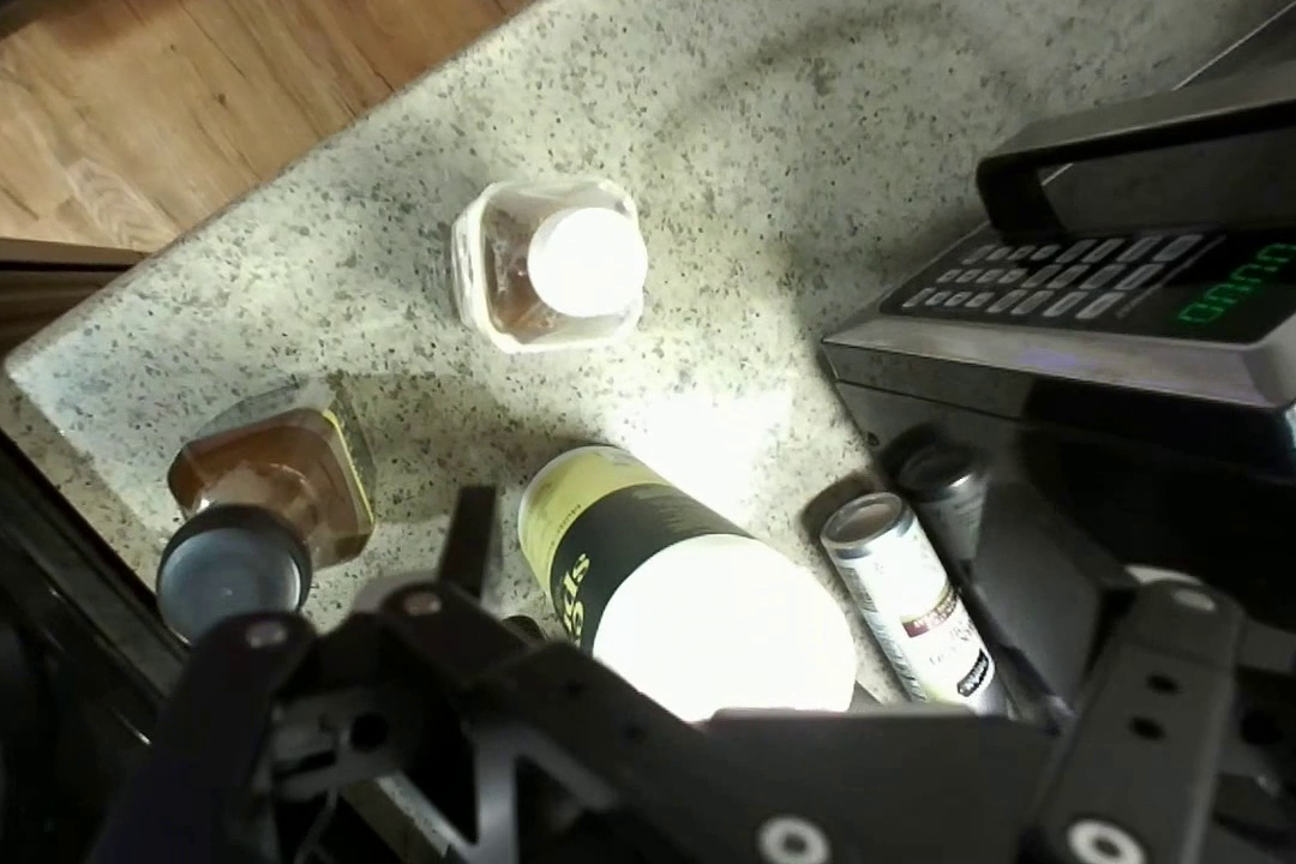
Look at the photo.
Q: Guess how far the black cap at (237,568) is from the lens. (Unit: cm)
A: 24.0 cm
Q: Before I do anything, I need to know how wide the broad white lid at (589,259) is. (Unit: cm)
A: 3.4 cm
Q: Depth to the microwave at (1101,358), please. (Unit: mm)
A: 297 mm
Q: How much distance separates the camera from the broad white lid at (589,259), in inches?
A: 9.7 in
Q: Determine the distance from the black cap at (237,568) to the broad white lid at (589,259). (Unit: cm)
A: 12.9 cm
